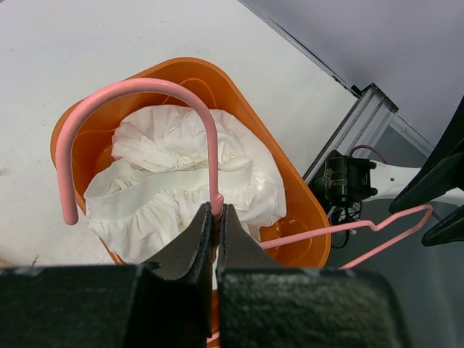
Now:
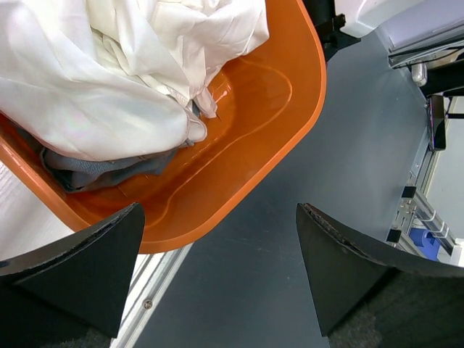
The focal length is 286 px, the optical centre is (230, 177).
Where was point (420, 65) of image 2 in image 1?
out of view
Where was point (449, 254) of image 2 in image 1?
out of view
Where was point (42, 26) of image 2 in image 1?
[161, 237]
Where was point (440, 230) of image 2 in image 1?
out of view
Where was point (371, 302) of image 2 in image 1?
on the gripper
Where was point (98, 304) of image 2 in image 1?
on the gripper
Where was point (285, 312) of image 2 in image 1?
out of view
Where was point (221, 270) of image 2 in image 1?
out of view
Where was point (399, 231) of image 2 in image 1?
out of view
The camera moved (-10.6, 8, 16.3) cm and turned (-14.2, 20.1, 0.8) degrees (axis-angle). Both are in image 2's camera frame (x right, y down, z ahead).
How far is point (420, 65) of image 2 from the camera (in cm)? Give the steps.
Same point in image 1: out of view, so can't triangulate
Estimated depth ≈ 69.3 cm
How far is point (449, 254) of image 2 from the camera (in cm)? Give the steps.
Same point in image 1: out of view, so can't triangulate
Estimated depth ≈ 79.1 cm
